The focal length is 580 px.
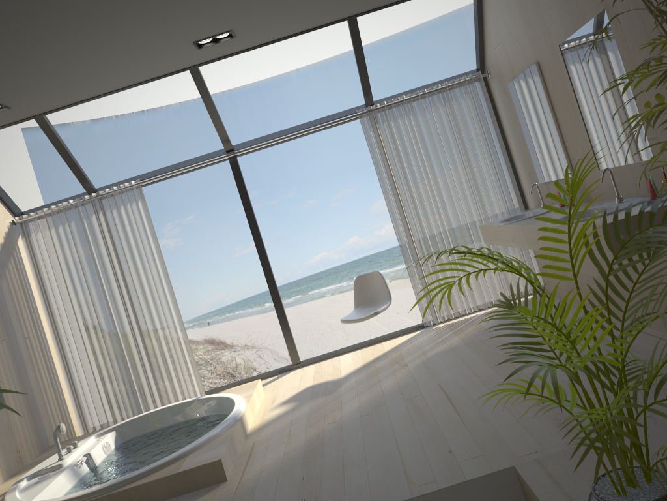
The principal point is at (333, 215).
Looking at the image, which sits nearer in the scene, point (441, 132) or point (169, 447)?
point (169, 447)

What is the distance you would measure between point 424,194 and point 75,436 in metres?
3.84

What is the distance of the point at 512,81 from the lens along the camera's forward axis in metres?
4.70

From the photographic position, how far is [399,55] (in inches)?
604

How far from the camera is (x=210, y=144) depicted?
1547cm

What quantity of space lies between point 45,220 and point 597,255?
465 centimetres

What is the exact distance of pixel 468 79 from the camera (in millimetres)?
5258

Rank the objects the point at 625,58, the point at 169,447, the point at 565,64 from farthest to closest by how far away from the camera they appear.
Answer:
the point at 169,447
the point at 565,64
the point at 625,58

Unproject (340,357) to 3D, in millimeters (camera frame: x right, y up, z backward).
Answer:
(68, -1285, -5251)

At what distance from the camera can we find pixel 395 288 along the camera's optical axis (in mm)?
15555

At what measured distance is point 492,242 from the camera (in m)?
4.90

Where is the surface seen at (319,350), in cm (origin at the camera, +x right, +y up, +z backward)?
(-38, -363, -1555)

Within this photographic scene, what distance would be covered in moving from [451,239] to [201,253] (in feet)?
35.7

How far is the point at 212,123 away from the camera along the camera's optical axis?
15.5 meters

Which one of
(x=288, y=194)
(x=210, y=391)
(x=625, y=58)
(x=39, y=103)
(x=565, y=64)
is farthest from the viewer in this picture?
(x=288, y=194)

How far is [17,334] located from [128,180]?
1618 millimetres

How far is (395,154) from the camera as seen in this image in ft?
17.4

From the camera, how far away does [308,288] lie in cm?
1559

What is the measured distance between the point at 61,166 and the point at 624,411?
1395cm

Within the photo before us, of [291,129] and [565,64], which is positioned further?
[291,129]

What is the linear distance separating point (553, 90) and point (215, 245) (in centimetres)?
1223

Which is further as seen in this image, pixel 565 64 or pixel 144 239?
pixel 144 239

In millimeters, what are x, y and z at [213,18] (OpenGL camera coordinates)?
(-822, 1347, -3942)
